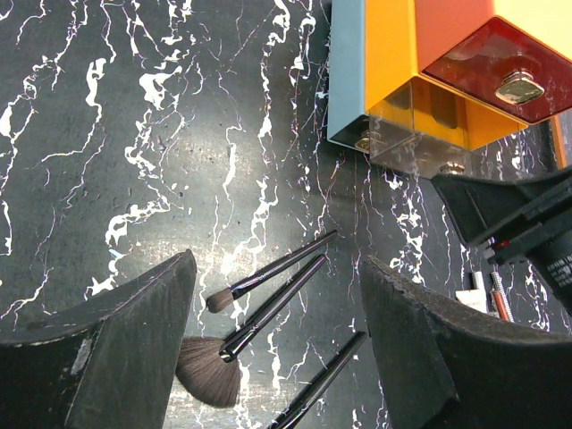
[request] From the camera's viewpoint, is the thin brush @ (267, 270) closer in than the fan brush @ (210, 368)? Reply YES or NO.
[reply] NO
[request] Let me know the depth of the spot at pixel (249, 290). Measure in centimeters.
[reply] approx. 34.5 cm
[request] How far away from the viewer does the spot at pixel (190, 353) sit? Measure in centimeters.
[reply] approx. 30.6 cm
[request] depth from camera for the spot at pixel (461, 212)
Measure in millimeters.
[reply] approx. 309 mm
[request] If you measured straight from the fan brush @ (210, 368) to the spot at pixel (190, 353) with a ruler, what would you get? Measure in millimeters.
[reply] approx. 22 mm
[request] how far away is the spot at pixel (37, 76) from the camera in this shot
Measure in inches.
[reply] approx. 12.2 in
